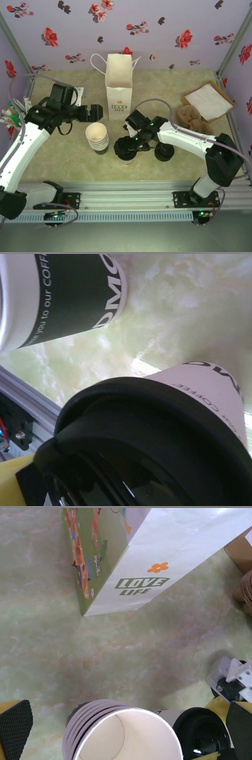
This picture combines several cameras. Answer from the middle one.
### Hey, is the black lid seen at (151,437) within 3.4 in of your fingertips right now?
yes

